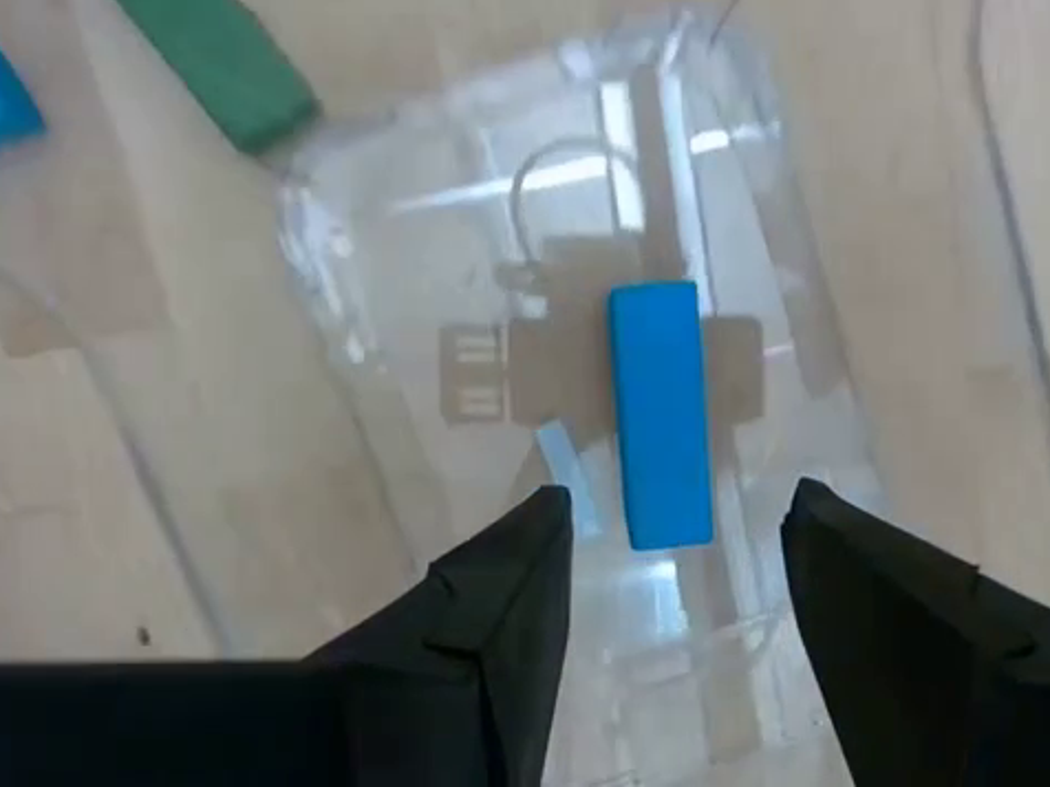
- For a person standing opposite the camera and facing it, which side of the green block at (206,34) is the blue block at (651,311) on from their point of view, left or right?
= left
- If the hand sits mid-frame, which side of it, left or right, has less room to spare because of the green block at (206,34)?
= left
